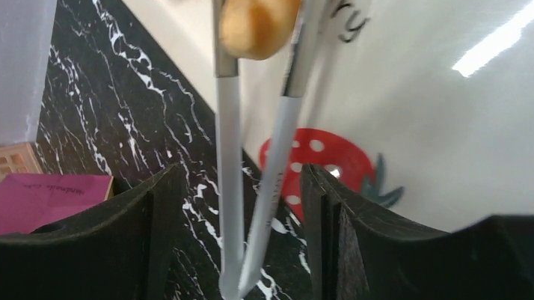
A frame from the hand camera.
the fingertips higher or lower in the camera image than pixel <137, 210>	higher
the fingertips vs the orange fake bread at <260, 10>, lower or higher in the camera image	lower
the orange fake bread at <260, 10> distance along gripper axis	1.4 in
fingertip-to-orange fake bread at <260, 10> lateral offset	0.4 in to the right
